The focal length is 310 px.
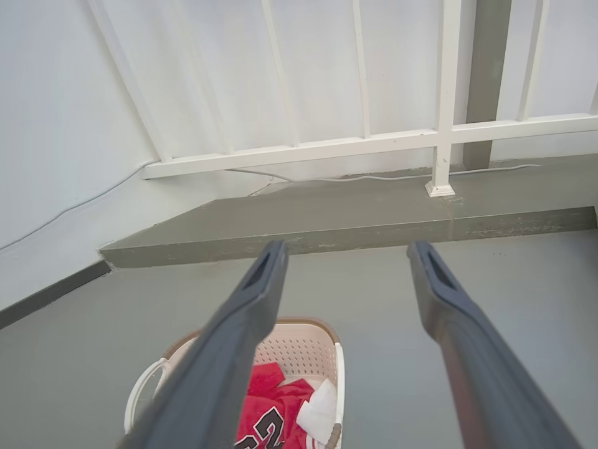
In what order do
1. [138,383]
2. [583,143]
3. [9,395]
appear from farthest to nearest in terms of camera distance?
[583,143] > [9,395] > [138,383]

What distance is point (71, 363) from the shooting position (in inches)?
28.35

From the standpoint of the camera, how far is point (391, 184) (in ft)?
3.233

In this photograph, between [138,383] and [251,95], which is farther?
[251,95]

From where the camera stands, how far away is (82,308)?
34.25 inches

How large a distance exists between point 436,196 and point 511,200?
8.00 inches

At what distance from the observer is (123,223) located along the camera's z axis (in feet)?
3.191

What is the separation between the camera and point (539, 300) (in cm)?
59.3

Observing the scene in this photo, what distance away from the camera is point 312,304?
28.32 inches

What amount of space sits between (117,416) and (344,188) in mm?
802

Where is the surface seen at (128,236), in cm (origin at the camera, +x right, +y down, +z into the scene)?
(-51.3, 3.5, 99.1)

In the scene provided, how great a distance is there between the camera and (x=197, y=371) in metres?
0.069

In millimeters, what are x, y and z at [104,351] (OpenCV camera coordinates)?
(-434, 284, 731)

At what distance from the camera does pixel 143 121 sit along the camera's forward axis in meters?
0.876

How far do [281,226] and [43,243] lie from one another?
619mm

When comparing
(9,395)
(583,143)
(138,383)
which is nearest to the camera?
(138,383)

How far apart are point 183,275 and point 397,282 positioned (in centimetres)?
58.9

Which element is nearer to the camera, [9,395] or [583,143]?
[9,395]

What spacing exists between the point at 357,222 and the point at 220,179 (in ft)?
1.753

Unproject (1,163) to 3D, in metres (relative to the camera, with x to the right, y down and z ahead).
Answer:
(-0.679, -0.139, 0.749)

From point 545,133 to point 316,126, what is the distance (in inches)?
27.31

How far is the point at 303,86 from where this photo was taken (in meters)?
1.007

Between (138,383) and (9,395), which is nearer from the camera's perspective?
(138,383)
